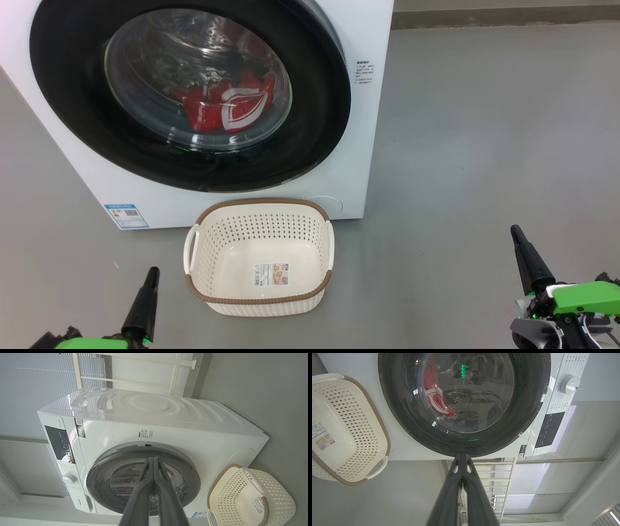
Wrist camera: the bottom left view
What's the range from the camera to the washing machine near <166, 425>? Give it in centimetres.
About 43.1 centimetres from the camera.
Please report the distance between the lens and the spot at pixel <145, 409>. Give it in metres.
The camera is 0.536 metres from the spot at pixel <145, 409>.
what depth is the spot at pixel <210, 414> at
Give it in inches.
23.5 inches from the camera.
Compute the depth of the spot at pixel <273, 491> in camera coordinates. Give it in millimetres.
Roughly 374 millimetres.
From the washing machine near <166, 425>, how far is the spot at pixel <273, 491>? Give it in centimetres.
About 38.9 centimetres apart.
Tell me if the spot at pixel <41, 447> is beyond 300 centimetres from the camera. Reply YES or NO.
NO
